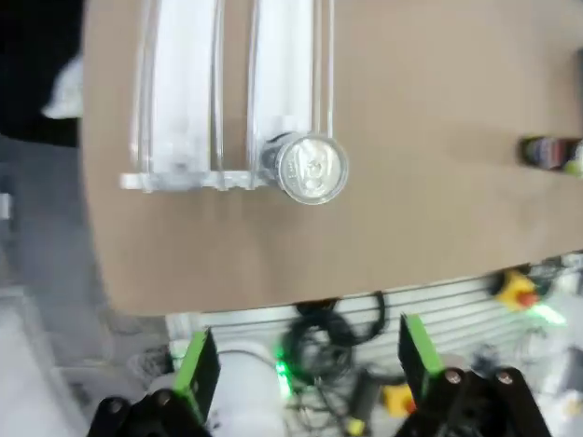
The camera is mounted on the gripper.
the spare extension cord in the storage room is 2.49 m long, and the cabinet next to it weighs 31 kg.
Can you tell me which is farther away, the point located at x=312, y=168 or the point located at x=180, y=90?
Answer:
the point located at x=180, y=90
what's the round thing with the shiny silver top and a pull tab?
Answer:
it's a drink can seen from above.
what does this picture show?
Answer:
a blurry view from above of a brown tabletop with a silver-topped can by a clear and white rack, and two black and green gripper fingers at the bottom.
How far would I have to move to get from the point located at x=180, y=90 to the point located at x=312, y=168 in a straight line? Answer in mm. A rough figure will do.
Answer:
199 mm
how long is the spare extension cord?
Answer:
the spare extension cord is 2.49 m long.
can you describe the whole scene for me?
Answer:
a brown table fills most of the view, with a clear and white rack and a silver-topped can on it, plus a dark object over at the right edge. below the table there are black cables, green lights and some yellow parts around a ribbed white surface. a gripper's black and green fingers poke in from the bottom.
